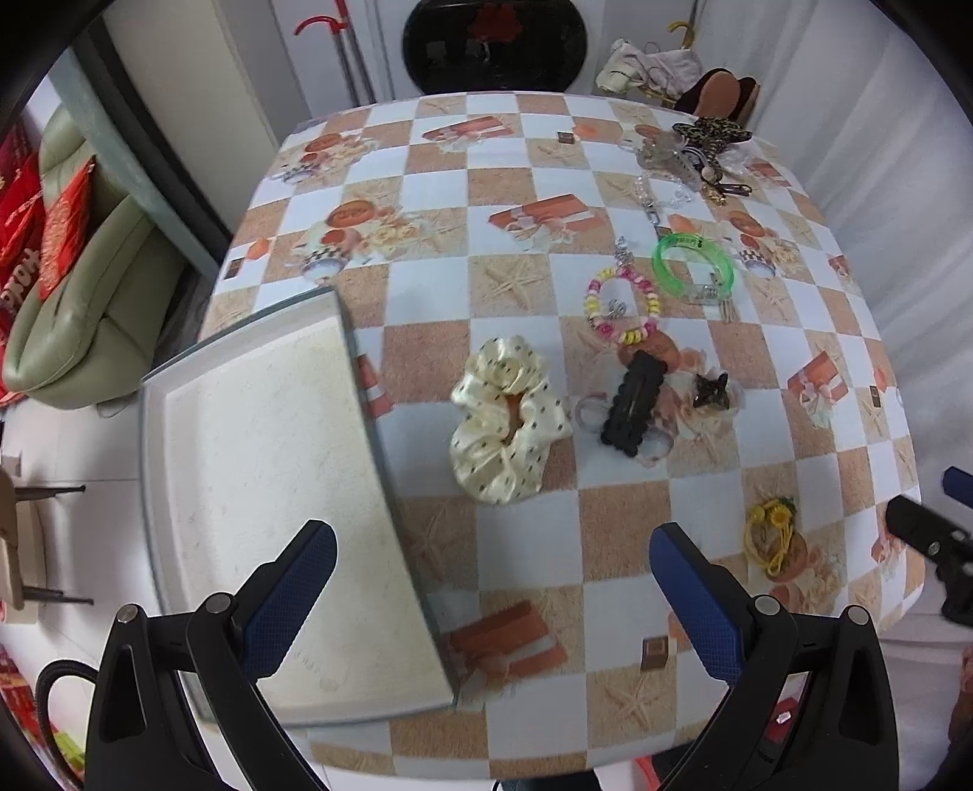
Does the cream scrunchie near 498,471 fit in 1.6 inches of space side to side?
no
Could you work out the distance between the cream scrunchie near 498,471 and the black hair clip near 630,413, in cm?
About 9.7 centimeters apart.
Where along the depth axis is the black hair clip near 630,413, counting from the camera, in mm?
Around 242 millimeters.
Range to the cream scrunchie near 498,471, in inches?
Maybe 9.0 inches.
